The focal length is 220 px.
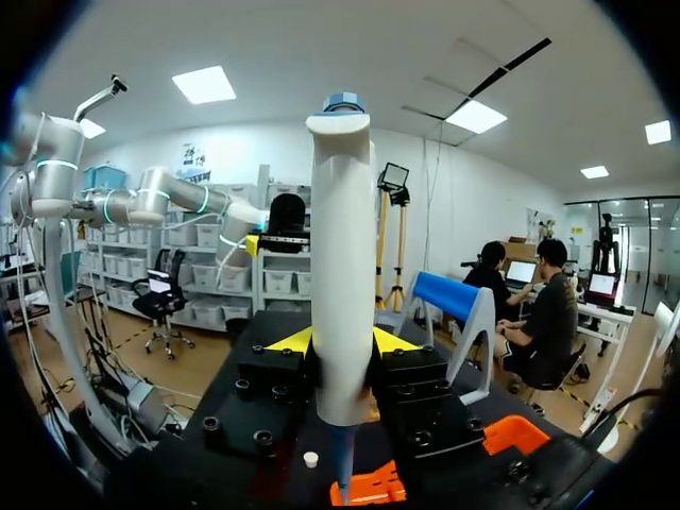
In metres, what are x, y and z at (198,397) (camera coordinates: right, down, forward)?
(-0.999, 1.025, 1.027)

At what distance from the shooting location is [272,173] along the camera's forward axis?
253.4cm

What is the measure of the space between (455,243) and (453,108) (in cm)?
184.7

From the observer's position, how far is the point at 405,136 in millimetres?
2780

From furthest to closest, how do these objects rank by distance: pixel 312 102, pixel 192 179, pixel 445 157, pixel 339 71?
pixel 445 157
pixel 192 179
pixel 312 102
pixel 339 71

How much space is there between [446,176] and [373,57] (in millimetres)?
2053

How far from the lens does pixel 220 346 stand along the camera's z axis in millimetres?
1815

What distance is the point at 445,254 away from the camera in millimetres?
2934

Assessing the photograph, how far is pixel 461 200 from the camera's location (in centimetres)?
295.4

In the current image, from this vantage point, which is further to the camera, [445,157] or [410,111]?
[445,157]

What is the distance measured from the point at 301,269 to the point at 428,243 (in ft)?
5.566

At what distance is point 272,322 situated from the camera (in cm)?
84.0

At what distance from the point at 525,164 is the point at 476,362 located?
3.498 meters

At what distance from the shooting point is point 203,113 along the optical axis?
6.755 feet

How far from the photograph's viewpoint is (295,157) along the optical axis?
8.437 ft

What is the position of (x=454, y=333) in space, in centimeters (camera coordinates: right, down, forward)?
(122.8, 95.1, 216.5)

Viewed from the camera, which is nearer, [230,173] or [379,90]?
[379,90]

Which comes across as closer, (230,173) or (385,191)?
(385,191)

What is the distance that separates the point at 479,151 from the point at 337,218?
385.7cm

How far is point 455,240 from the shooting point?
116.29 inches

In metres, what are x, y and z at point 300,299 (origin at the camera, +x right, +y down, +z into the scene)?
(-0.434, 0.501, 2.138)

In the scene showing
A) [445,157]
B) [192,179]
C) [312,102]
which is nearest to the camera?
[312,102]

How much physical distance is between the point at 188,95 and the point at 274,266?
2238 mm
